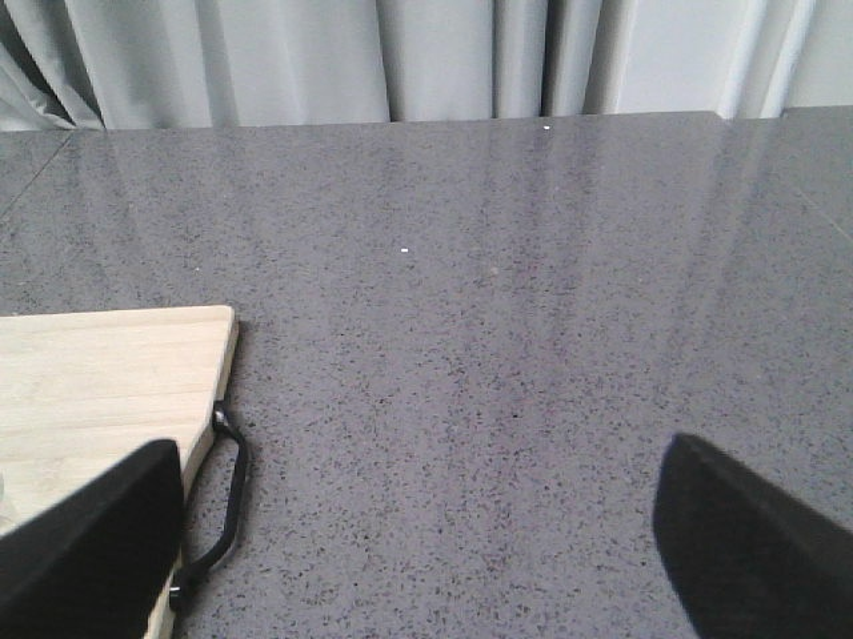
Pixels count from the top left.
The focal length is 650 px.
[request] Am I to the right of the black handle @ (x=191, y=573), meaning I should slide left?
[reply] yes
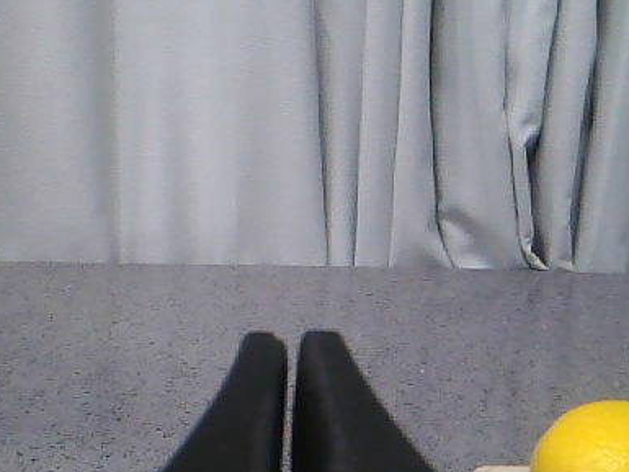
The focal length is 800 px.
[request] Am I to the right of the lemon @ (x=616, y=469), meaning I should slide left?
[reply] no
